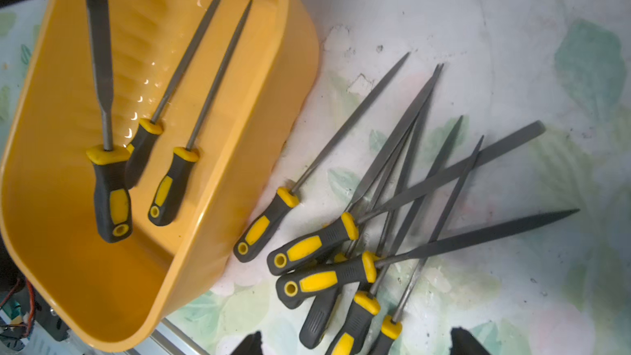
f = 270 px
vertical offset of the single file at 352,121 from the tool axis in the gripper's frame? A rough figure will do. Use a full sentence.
For the arm to point straight at the single file at 352,121, its up/down shift in the gripper's frame is 4 centimetres up.
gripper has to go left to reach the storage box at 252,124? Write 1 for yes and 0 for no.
1
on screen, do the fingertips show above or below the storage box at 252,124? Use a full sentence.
The fingertips appear below the storage box at 252,124 in the picture.
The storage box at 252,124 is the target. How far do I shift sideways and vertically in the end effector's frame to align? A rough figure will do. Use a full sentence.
Aligning the claw with the storage box at 252,124 in the gripper's own frame takes 5 centimetres to the left and 5 centimetres up.
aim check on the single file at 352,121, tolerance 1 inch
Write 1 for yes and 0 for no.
0
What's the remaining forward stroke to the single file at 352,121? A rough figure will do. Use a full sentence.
The along-axis distance from the fingertips to the single file at 352,121 works out to 12 centimetres.
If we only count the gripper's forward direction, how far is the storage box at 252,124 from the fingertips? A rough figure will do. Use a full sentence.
The axial distance from the jaws to the storage box at 252,124 is 7 centimetres.
